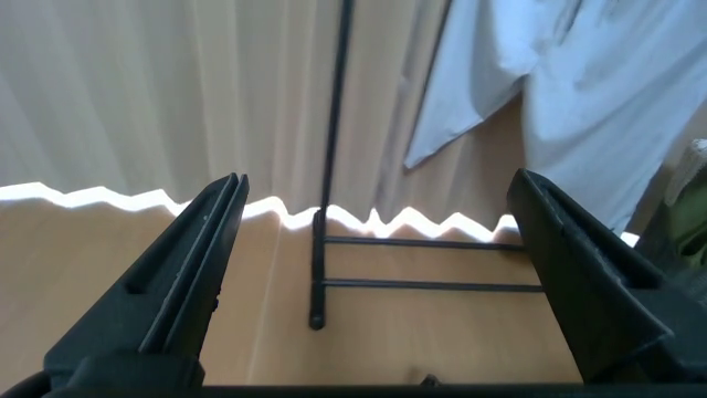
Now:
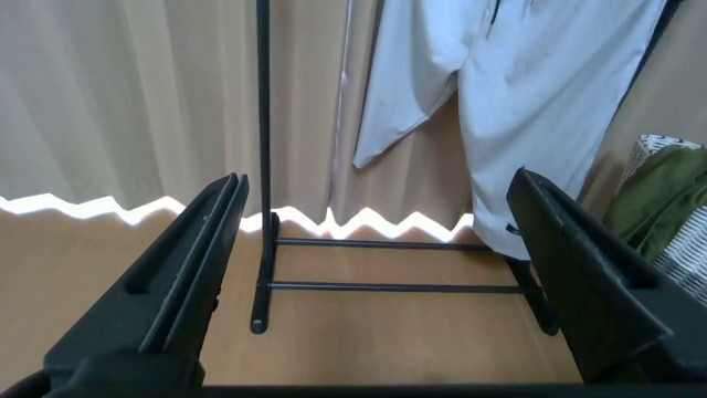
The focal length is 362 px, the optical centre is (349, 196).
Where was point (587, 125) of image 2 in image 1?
[658, 131]
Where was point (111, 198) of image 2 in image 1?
[162, 191]
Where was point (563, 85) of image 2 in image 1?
[638, 92]
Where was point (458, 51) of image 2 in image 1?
[529, 57]
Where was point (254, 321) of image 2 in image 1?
[313, 317]
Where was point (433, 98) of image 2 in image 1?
[493, 102]
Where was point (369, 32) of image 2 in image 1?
[434, 36]
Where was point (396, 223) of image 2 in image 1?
[438, 223]
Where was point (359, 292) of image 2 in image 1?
[408, 290]
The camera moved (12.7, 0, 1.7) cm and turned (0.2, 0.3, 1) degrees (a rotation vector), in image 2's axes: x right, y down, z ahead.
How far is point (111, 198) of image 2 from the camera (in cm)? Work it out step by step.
Same point in image 1: (162, 191)
Lens distortion: small
Without the rotation = (162, 191) rotated by (-0.2, -0.3, -1) degrees = (160, 196)
Parallax in x = 160 - 111 = 49 px
Pixels from centre = 160 - 349 = -189 px
Depth = (focal length * move right - pixels from centre * move ahead) / parallax = (362 * 12.7 - (-189) * 1.7) / 49 = (4597.4 - (-321.3)) / 49 = 4918.7 / 49 = 100.4 cm
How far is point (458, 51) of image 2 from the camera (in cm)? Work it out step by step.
Same point in image 1: (529, 57)
Lens distortion: small
Without the rotation = (529, 57) rotated by (-0.2, -0.3, -1) degrees = (524, 56)
Parallax in x = 524 - 458 = 66 px
Pixels from centre = 524 - 349 = 175 px
Depth = (focal length * move right - pixels from centre * move ahead) / parallax = (362 * 12.7 - 175 * 1.7) / 66 = (4597.4 - 297.5) / 66 = 4299.9 / 66 = 65.1 cm
